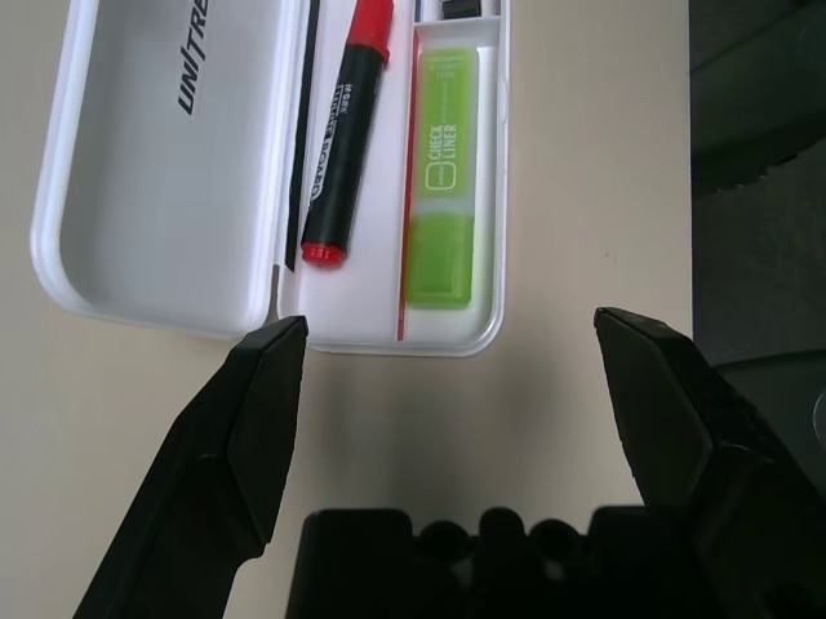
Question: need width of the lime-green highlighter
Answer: 2.4 cm.

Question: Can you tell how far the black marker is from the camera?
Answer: 19.4 cm.

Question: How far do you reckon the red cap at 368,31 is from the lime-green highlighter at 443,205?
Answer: 8.3 cm.

